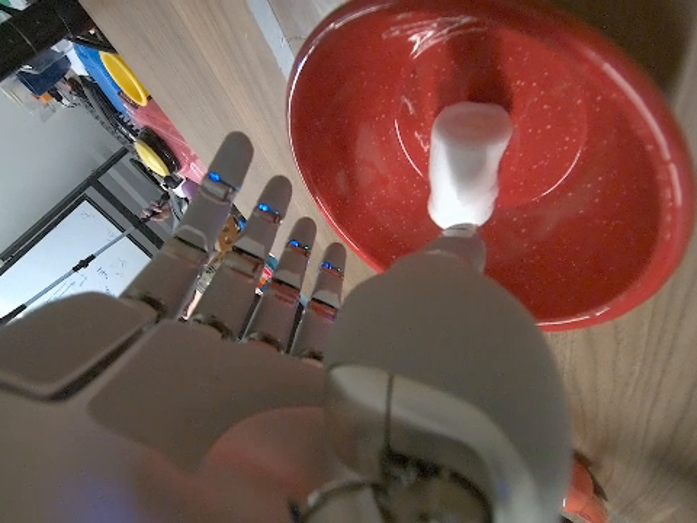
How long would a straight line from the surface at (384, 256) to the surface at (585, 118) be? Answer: approximately 118 millimeters
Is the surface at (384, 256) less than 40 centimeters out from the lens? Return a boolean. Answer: true
